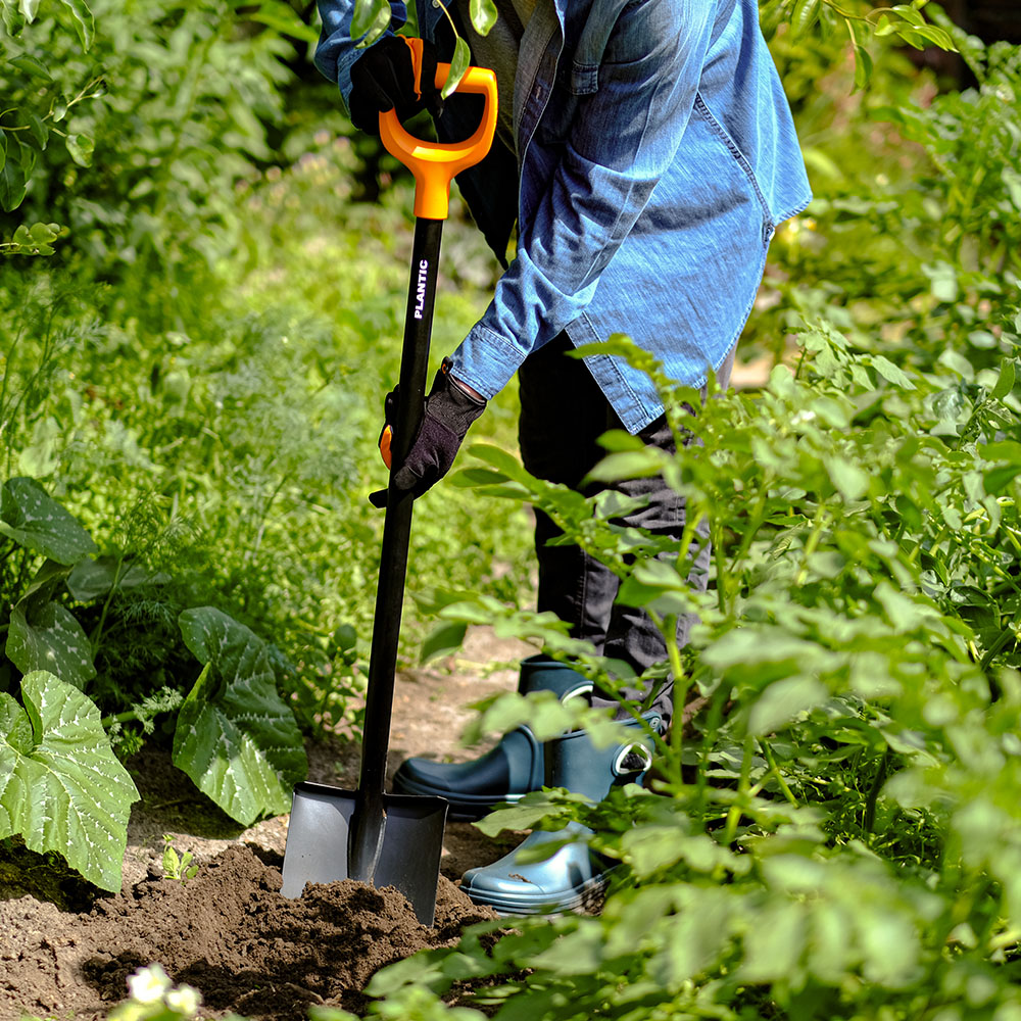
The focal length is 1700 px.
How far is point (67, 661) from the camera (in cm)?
220.1
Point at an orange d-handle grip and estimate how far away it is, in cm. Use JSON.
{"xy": [437, 153], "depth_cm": 209.0}
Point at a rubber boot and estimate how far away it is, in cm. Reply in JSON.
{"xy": [571, 859], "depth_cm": 219.7}
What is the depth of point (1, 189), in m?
2.167
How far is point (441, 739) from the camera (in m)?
2.765
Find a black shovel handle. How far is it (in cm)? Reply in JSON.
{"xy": [394, 554], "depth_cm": 215.6}
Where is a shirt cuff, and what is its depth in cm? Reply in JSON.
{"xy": [486, 360], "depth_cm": 201.6}
